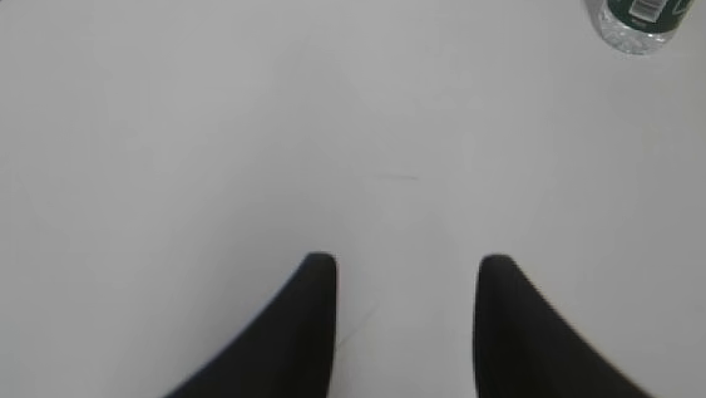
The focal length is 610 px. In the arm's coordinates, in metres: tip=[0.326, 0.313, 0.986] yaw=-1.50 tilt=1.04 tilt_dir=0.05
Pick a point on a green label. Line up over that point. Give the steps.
Green label: at (650, 1)
Going straight down, the gripper lands: below the picture
Offset right in the picture ≈ 0.183 m
Offset up in the picture ≈ 0.301 m
Picture right, in the arm's axes = (cos(yaw), sin(yaw)) = (cos(-1.50), sin(-1.50)) = (0.071, -0.997)
Picture up, in the arm's axes = (-sin(yaw), cos(yaw)) = (0.997, 0.071)
Move = offset right × picture right + offset up × picture up = 0.183 × (0.071, -0.997) + 0.301 × (0.997, 0.071) = (0.313, -0.161) m
New position = tip + move = (0.326, 0.313) + (0.313, -0.161) = (0.639, 0.152) m
Length of the move = √(0.313² + (-0.161)²) = 0.352 m
Lined up before moving (within 0.02 m)? 0.352 ≥ 0.02, so no
